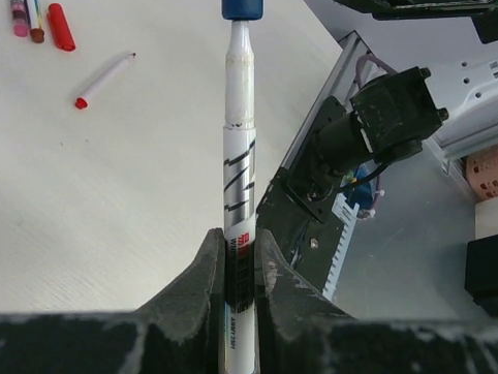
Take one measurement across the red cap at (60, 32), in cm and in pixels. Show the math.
Real span ≈ 4.2 cm
Endpoints: (51, 4), (67, 51)
Apparent span = √((67 - 51)² + (51 - 4)²) = 50 px
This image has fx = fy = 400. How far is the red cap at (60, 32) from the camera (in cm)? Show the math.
Distance = focal length · real span / apparent span = 400 · 4.2 / 50 = 33.6 cm
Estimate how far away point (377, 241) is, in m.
0.536
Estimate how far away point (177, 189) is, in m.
0.363
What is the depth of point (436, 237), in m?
0.647
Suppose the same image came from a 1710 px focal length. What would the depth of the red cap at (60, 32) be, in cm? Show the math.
Distance = focal length · real span / apparent span = 1710 · 4.2 / 50 = 143.6 cm
